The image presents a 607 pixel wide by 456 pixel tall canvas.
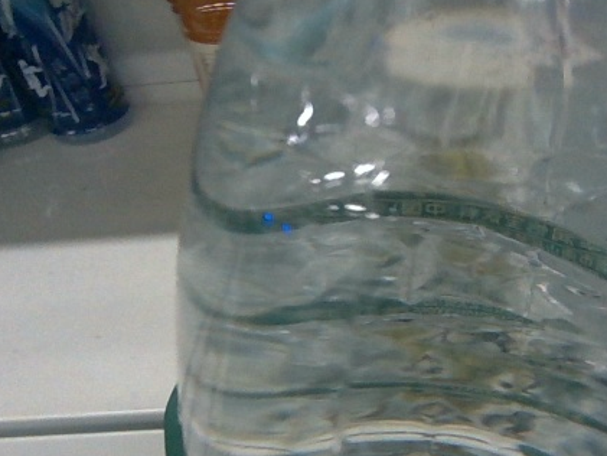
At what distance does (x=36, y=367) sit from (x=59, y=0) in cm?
27.5

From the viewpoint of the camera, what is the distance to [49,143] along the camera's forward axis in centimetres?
51.3

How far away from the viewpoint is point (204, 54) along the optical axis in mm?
353

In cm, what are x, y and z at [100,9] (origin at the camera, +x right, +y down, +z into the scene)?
(-16.5, -17.9, 49.5)

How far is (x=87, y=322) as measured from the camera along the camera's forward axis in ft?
1.079

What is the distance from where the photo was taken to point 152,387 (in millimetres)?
284

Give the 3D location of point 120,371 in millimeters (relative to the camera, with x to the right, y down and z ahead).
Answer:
(-90, 72, 296)

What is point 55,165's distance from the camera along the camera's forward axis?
0.482 meters

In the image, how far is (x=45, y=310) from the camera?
34.3 cm

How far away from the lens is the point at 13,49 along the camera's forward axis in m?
0.467

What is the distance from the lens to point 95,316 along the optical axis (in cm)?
33.2

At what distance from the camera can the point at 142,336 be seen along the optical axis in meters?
0.313

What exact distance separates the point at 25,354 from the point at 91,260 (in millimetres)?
75

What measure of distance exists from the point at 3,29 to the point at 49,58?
38mm

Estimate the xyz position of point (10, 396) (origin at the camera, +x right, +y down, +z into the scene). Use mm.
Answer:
(-141, 82, 295)

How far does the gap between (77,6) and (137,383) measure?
12.35 inches
